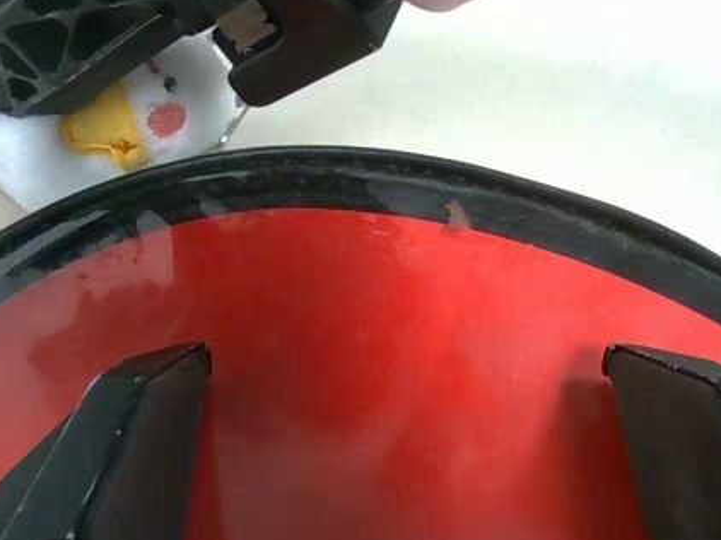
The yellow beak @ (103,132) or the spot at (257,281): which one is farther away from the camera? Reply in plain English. It would be the yellow beak @ (103,132).
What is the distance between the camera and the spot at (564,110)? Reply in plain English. 7.3 inches, roughly.
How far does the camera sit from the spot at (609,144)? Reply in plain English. About 6.9 inches from the camera.
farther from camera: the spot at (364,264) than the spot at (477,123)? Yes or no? no
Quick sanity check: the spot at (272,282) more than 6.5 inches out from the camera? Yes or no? no
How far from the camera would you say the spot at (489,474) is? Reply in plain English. I'd estimate 3.9 inches.
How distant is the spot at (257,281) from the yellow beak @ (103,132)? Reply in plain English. That's roughly 2.2 inches.
